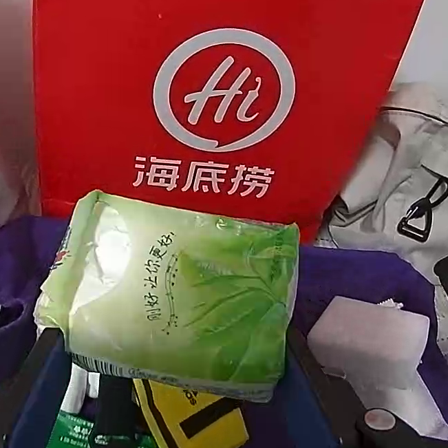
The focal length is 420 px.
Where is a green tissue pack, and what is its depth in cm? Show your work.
Position in the image: (177, 303)
Edge pixels: (49, 274), (290, 317)
Size in pixels = sqrt((290 - 49)^2 + (317 - 274)^2) = 245 px
Actual size: about 7.0 cm
Distance from the camera = focal length * actual size / size in pixels = 420 * 7.0 / 245 = 12.0 cm
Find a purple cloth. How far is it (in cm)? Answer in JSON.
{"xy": [356, 282], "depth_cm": 34.2}
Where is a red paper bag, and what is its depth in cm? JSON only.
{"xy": [219, 54], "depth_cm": 22.1}
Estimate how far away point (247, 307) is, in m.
0.112
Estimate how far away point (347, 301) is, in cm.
30.0
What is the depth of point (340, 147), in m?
0.277
